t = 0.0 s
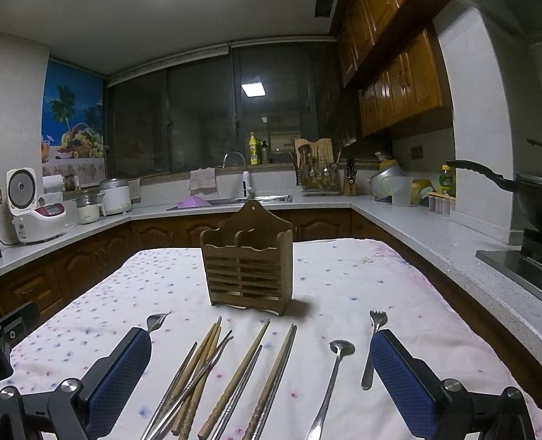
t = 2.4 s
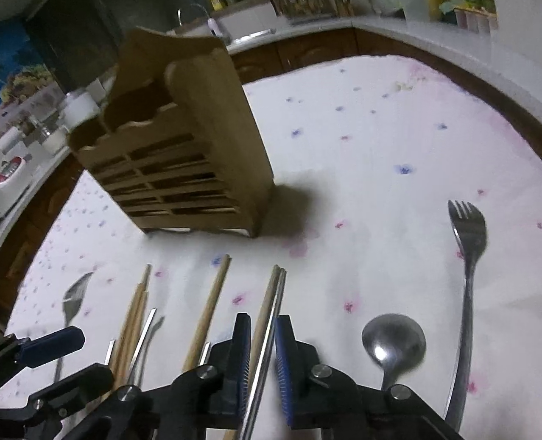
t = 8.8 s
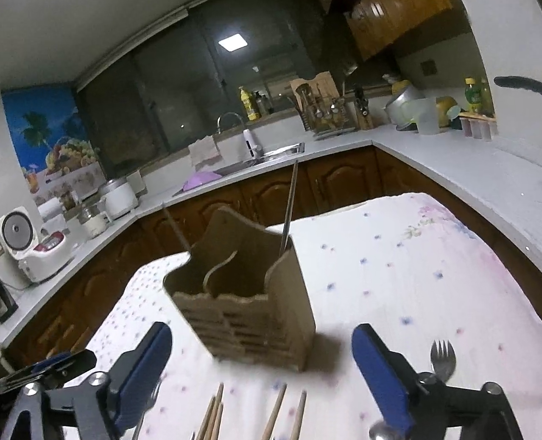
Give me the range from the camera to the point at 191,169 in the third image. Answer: Roughly 1916 mm from the viewpoint.
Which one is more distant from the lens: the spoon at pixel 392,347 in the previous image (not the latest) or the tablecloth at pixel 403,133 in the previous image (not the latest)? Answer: The tablecloth, it's more distant.
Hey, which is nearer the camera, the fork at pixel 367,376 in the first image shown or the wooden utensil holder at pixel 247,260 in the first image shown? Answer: The closer one is the fork.
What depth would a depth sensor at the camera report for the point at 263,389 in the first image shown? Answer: Around 246 mm.
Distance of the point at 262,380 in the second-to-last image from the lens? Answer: Estimated at 124 mm.
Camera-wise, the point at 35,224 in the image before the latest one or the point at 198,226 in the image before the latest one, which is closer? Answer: The point at 198,226 in the image before the latest one is closest.
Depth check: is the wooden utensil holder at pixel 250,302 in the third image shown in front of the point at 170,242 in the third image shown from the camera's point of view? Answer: yes
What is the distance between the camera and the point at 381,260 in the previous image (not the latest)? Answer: The point at 381,260 in the previous image (not the latest) sits about 153 mm away.
